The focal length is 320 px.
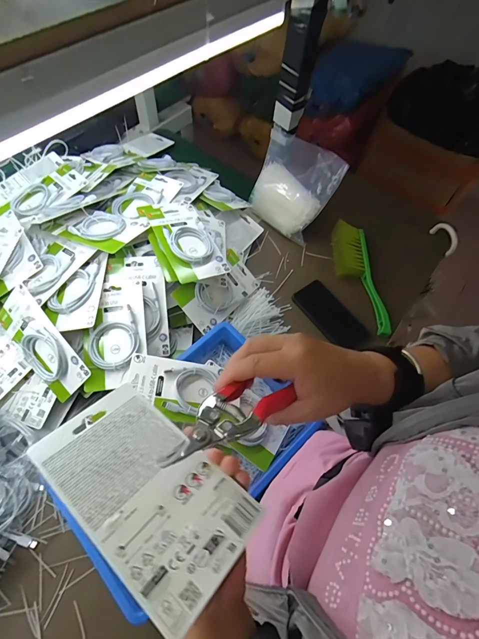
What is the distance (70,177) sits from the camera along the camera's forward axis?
0.668 metres

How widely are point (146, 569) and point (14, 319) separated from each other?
1.490 ft

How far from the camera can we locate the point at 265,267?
73.8 cm

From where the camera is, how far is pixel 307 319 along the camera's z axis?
2.246 ft

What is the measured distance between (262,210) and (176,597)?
28.55 inches

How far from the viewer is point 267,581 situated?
12.96 inches

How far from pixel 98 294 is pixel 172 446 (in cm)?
34.0

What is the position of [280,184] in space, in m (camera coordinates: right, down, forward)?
(0.091, -0.304, 0.723)

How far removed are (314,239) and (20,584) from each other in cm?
89.8

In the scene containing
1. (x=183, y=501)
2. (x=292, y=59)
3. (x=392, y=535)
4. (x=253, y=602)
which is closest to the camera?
(x=392, y=535)

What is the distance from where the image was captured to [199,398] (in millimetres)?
510

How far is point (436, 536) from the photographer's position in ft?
0.627

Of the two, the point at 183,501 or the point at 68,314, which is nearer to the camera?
the point at 183,501

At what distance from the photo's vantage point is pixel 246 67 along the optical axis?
177.3 cm

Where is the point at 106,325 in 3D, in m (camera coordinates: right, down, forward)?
(-0.218, 0.009, 0.528)

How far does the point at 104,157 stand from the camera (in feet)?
2.587

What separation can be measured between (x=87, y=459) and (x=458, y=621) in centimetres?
26.0

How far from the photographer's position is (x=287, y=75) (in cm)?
58.3

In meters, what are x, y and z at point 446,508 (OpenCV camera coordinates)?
(0.124, 0.113, 0.194)

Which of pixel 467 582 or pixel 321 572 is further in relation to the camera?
pixel 321 572

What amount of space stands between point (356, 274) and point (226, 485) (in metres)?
0.585

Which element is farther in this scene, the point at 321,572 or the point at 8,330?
the point at 8,330

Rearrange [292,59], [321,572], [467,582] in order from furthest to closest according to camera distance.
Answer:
[292,59], [321,572], [467,582]
